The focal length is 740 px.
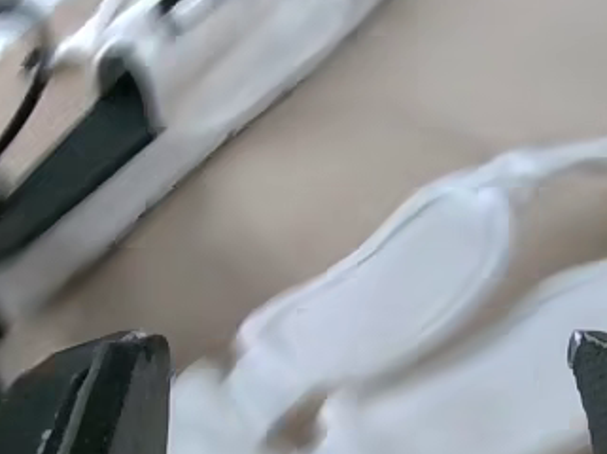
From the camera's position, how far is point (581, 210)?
20.7 cm

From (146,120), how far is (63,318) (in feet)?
0.305

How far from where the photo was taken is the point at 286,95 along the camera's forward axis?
0.347m

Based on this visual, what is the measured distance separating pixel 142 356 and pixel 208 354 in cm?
16.8

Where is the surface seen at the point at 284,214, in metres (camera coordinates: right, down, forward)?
(-0.007, -0.004, 0.285)

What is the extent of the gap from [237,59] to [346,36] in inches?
2.12

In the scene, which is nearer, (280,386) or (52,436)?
(52,436)

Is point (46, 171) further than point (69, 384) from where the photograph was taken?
Yes

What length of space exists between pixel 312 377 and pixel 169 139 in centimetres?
16.2

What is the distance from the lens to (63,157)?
326 mm

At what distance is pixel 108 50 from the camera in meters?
0.318

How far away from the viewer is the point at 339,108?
316 mm

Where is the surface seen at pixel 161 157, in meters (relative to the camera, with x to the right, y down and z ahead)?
(-0.063, -0.030, 0.327)

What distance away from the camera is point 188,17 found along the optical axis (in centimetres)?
31.2

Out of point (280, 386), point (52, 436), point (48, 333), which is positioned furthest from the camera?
point (48, 333)

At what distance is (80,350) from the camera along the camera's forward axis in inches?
3.17

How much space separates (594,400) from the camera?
98mm

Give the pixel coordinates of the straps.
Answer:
[449,279]
